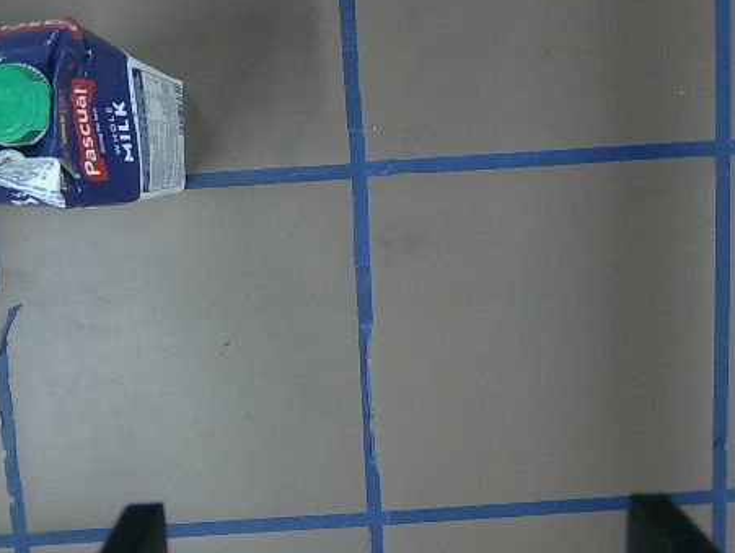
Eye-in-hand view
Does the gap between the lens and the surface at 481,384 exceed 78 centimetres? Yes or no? No
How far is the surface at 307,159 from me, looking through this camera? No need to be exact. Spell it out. Forty-eight centimetres
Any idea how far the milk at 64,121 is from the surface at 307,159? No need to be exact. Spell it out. Twenty-one centimetres
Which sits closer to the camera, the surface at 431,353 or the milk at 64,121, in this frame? The milk at 64,121
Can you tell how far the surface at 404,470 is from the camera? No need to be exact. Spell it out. Fifty-two centimetres
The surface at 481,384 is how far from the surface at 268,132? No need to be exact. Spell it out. Twenty-two centimetres
